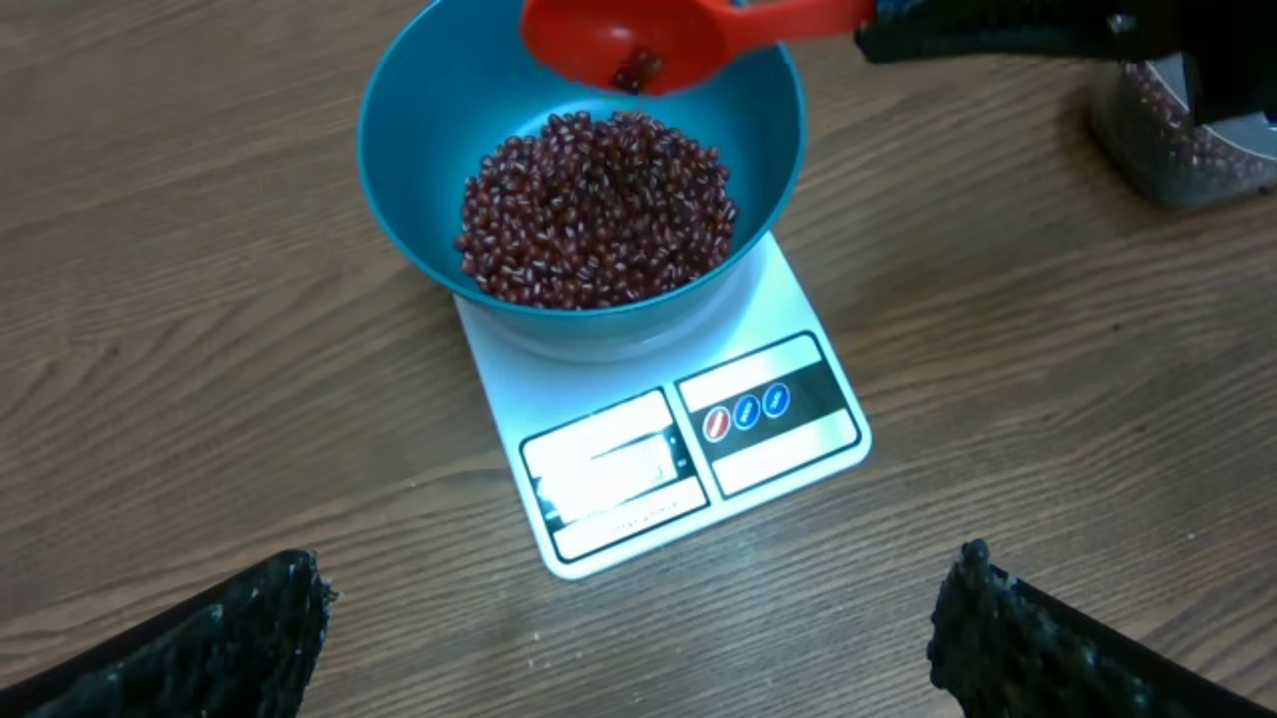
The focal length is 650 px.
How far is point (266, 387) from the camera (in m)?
0.315
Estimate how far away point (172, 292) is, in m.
0.335
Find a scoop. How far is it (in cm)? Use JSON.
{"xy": [635, 46], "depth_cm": 20.6}
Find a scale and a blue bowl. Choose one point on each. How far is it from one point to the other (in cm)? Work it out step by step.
Scale: pixel (667, 427), depth ~ 28.3 cm
Blue bowl: pixel (463, 92), depth ~ 28.6 cm
Gap in the image plane ~ 17.3 cm
Depth gap = 28.6 - 28.3 = 0.3 cm
Total distance = sqrt(gap in the image plane**2 + depth gap**2) = sqrt(17.3**2 + 0.3**2) = 17.3 cm
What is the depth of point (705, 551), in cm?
28.3
